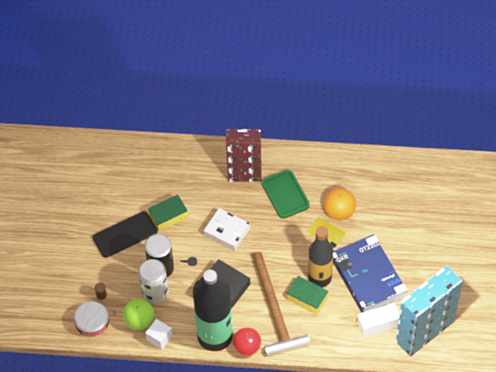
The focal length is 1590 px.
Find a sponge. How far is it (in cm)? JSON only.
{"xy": [168, 212], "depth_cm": 404.5}
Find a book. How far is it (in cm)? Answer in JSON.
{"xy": [368, 274], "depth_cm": 394.1}
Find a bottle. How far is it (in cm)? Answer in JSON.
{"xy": [321, 259], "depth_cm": 384.2}
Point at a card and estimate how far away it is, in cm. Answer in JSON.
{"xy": [333, 231], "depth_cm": 404.6}
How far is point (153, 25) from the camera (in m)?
5.478
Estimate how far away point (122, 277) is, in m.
3.990
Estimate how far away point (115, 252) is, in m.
4.019
